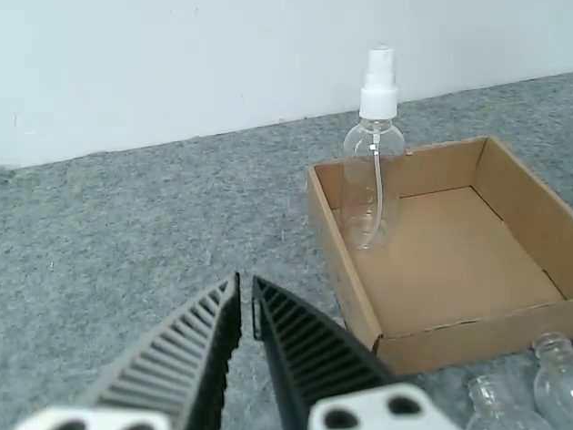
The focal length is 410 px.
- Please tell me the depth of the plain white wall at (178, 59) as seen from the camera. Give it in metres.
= 0.528
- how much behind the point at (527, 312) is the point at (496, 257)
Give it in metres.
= 0.108
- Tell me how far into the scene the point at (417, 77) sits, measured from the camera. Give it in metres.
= 0.605
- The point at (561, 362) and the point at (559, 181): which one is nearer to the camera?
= point at (561, 362)
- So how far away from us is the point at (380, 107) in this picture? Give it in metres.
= 0.302
